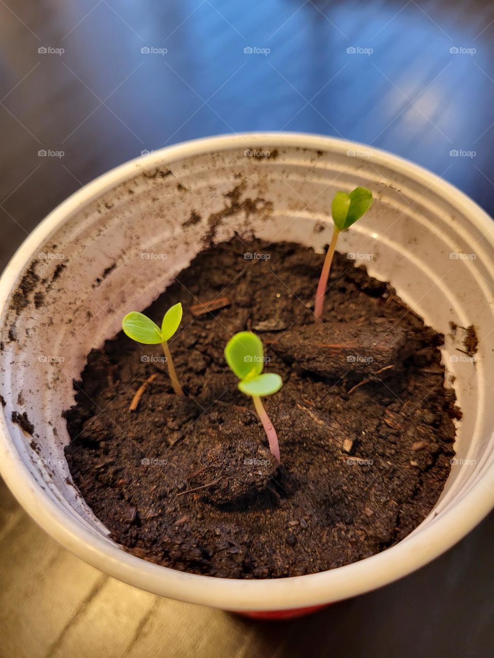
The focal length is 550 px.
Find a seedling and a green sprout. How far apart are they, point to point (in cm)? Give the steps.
Seedling: at (341, 223), depth ~ 12.1 cm
Green sprout: at (253, 378), depth ~ 10.0 cm
Difference in the image plane ~ 3.8 cm
Depth difference = 12.1 - 10.0 = 2.1 cm
Straight-line distance = sqrt(difference in the image plane**2 + depth difference**2) = sqrt(3.8**2 + 2.1**2) = 4.3 cm
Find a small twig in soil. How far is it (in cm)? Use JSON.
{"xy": [368, 380], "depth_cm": 13.0}
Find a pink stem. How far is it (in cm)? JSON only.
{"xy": [324, 275], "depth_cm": 13.3}
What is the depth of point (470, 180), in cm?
17.7
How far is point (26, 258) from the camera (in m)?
0.120
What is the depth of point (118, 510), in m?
0.112
